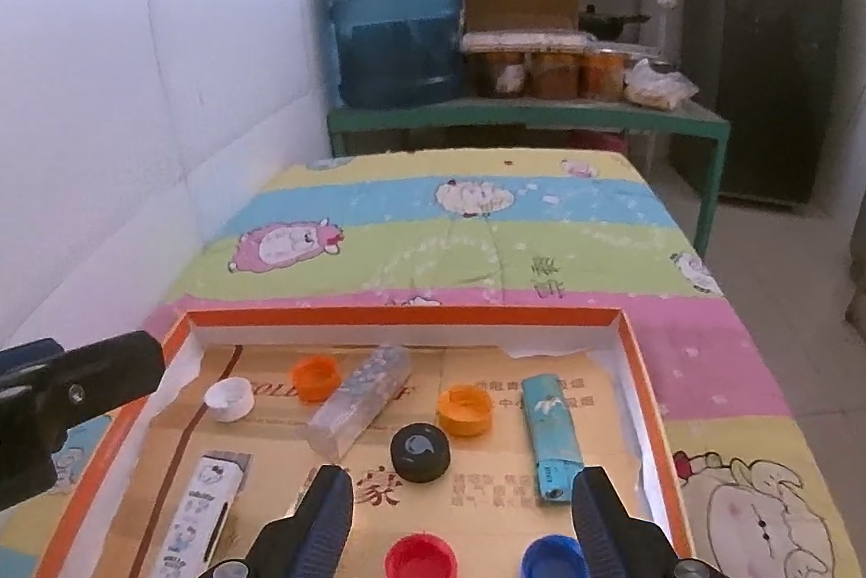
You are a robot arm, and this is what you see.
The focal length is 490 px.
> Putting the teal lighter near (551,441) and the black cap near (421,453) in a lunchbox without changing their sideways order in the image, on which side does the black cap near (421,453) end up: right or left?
Left.
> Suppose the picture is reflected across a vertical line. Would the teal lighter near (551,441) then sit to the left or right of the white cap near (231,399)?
Left.
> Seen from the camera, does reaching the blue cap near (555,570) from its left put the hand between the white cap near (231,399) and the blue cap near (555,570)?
Yes.
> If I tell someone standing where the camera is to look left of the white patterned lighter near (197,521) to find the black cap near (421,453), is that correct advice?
No.
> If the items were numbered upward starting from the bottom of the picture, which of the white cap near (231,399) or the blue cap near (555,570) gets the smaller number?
The blue cap.
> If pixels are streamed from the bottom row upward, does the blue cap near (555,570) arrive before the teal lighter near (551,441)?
Yes.
